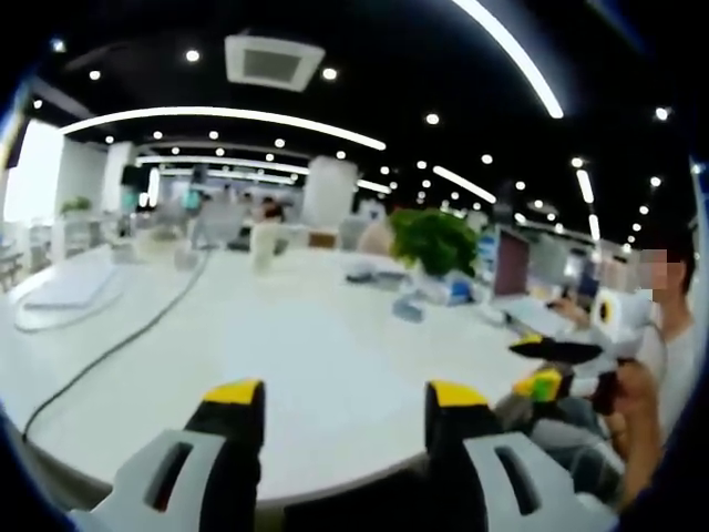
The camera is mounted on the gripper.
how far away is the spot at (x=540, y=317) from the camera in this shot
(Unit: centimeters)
60.7cm
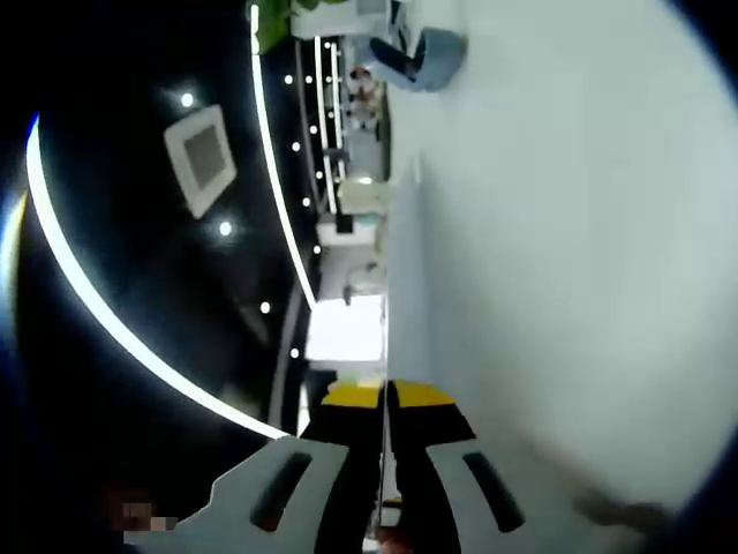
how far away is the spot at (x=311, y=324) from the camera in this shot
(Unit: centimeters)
535.6cm
